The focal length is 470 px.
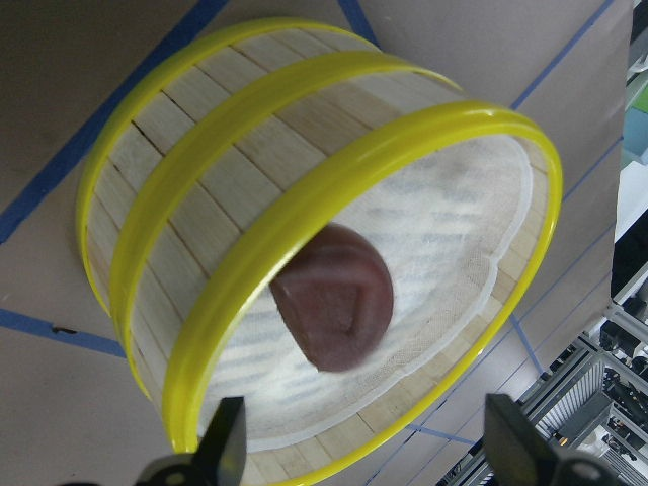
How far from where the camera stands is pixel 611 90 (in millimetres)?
488

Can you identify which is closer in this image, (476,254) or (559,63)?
(476,254)

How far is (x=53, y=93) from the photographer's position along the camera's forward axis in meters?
0.190

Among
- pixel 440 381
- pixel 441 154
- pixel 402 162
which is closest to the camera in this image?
pixel 402 162

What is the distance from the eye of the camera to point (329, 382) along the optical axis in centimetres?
28.8

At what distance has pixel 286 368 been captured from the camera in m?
0.249

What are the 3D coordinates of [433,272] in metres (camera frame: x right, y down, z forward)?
(0.065, 0.019, 0.287)

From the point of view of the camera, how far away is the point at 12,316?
236 mm

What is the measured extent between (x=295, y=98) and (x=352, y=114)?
25mm

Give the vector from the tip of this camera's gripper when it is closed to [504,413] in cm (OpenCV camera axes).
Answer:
(3.9, -0.9, -2.7)

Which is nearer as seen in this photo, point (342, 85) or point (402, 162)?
point (402, 162)

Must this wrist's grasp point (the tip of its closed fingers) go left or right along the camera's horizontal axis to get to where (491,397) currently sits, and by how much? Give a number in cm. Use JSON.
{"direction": "right", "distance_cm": 3.9}

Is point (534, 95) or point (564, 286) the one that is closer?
point (534, 95)

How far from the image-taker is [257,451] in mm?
251

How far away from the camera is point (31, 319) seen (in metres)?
0.243

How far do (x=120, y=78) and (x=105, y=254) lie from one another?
0.076 metres

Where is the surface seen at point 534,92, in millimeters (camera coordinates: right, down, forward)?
(177, -129, 403)

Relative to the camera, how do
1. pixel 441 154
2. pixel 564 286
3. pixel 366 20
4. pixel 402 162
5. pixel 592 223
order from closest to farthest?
pixel 402 162 → pixel 441 154 → pixel 366 20 → pixel 592 223 → pixel 564 286

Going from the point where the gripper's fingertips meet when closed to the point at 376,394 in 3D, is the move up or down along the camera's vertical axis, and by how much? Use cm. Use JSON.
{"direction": "down", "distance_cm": 4.3}

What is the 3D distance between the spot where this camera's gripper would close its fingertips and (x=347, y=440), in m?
0.143

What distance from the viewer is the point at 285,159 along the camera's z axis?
15.2cm

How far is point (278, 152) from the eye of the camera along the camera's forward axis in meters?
0.155

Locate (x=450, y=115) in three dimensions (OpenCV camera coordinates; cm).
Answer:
(4.1, -4.2, 15.8)

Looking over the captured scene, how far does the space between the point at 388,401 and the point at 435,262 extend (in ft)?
0.328

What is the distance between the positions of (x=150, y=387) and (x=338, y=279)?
0.275 ft

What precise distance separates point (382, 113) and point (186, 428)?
0.430 ft

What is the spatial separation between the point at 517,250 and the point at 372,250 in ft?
0.405
